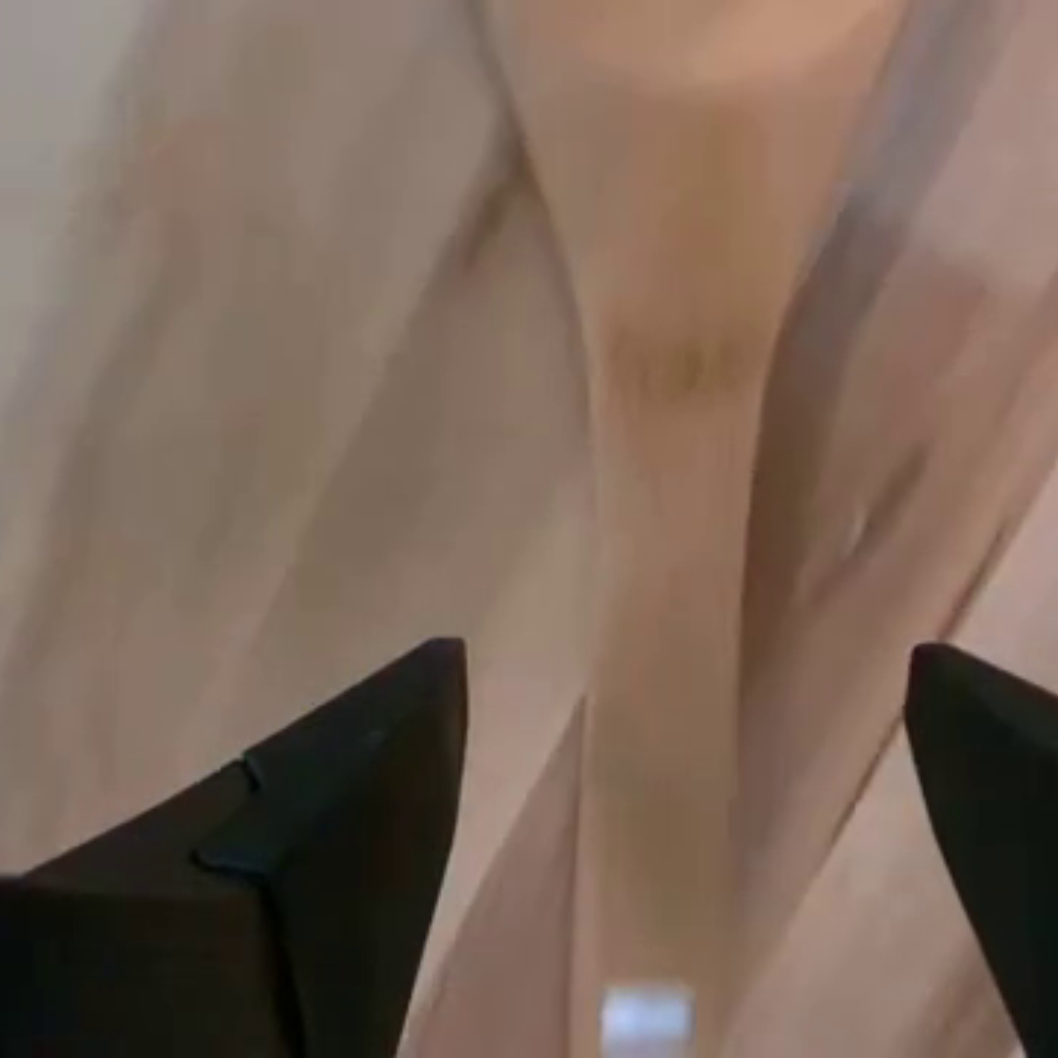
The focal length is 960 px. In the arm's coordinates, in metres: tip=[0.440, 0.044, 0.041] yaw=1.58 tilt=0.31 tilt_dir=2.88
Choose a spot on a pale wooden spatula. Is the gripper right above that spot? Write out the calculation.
Pale wooden spatula: pixel (692, 98)
Going straight down, the gripper lands at: (668, 677)
Gap right in the picture ≈ 0.002 m
Gap up in the picture ≈ 0.070 m
Picture right, in the arm's axes = (cos(yaw), sin(yaw)) = (cos(1.58), sin(1.58)) = (-0.009, 1.000)
Picture up, in the arm's axes = (-sin(yaw), cos(yaw)) = (-1.000, -0.009)
Move = gap right · picture right + gap up · picture up = 0.002 · (-0.009, 1.000) + 0.070 · (-1.000, -0.009) = (-0.070, 0.001) m
Goal = tip + move = (0.440, 0.044) + (-0.070, 0.001) = (0.370, 0.045) m
Length of the move = √((-0.070)² + 0.001²) = 0.070 m
Lined up (within 0.02 m)? 0.070 ≥ 0.02, so no
